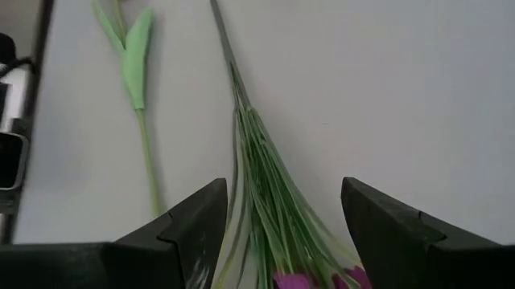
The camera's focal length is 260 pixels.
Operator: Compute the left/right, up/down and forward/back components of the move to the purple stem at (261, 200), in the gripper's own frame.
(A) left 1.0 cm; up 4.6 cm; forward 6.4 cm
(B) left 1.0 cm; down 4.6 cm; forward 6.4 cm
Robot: B
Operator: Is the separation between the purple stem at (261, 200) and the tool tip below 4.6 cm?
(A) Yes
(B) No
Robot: B
